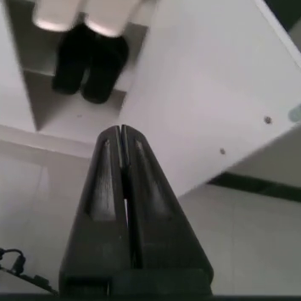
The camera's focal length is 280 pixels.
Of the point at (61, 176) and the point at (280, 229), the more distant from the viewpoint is the point at (280, 229).
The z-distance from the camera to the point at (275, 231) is 127 centimetres.
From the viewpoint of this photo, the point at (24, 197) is 102 centimetres away.
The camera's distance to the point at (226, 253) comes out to 118 centimetres.
